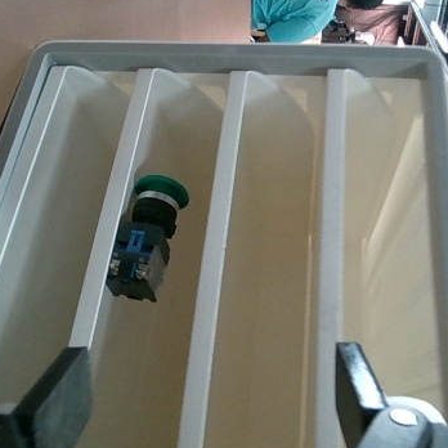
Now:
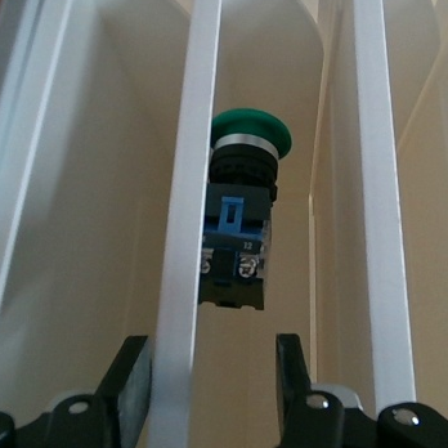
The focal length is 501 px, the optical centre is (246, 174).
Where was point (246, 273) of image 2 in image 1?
[139, 276]
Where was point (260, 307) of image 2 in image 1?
[153, 299]
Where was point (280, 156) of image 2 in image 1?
[180, 206]
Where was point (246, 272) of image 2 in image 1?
[139, 275]
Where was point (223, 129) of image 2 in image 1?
[144, 187]
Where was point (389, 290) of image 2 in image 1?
[209, 287]
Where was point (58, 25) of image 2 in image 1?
[46, 117]
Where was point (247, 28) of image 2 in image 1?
[175, 117]
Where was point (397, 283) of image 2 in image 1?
[214, 284]
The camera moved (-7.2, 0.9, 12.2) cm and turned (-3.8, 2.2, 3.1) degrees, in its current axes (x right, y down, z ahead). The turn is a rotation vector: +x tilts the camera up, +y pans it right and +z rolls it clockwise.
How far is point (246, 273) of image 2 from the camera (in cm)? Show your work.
Same point in image 1: (139, 276)
Lens distortion: small
With the camera's turn undone = (139, 276) rotated by (3.8, -2.2, -3.1) degrees = (125, 249)
Parallax in x = 125 - 246 = -121 px
Pixels from centre = 125 - 246 = -121 px
Depth = (focal length * move right - pixels from centre * move ahead) / parallax = (501 * (-7.2) - (-121) * 12.2) / (-121) = (-3607.2 - (-1476.2)) / (-121) = -2131 / (-121) = 17.6 cm
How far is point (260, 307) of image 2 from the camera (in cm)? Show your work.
Same point in image 1: (153, 299)
Lens distortion: small
With the camera's turn undone = (153, 299) rotated by (3.8, -2.2, -3.1) degrees = (140, 270)
Parallax in x = 140 - 260 = -120 px
Pixels from centre = 140 - 246 = -106 px
Depth = (focal length * move right - pixels from centre * move ahead) / parallax = (501 * (-7.2) - (-106) * 12.2) / (-120) = (-3607.2 - (-1293.2)) / (-120) = -2314 / (-120) = 19.3 cm
